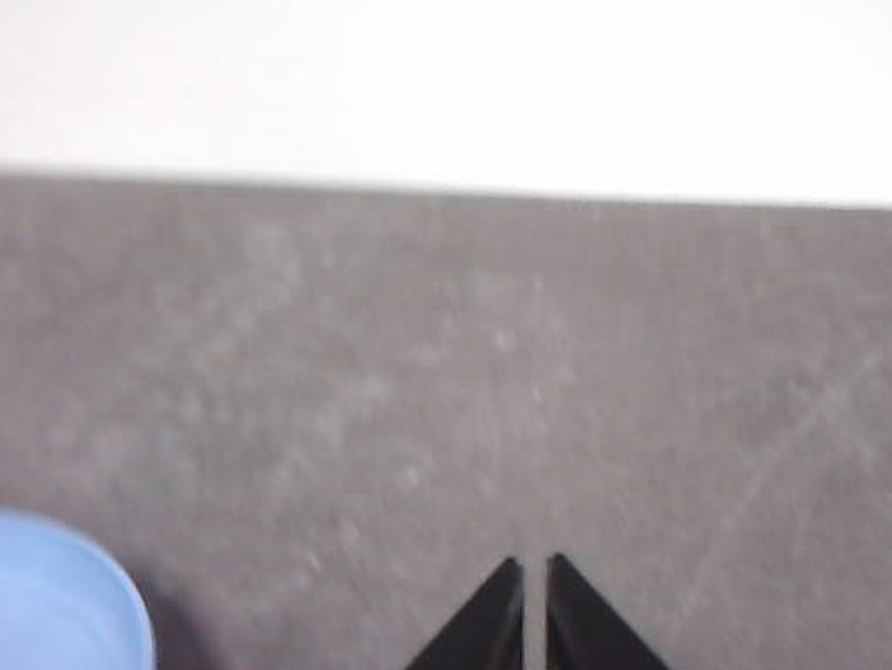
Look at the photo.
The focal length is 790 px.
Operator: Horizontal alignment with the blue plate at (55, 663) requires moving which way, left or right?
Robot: For the blue plate at (55, 663), it's left.
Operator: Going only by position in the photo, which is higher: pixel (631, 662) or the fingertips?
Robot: In the photo, the fingertips appear higher than pixel (631, 662).
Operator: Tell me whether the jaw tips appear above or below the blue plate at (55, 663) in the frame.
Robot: The jaw tips appear above the blue plate at (55, 663) in the frame.
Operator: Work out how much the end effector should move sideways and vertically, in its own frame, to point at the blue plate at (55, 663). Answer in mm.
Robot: Move the gripper 160mm left and 109mm down.
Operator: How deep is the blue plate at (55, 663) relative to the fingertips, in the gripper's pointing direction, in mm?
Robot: 112mm more.
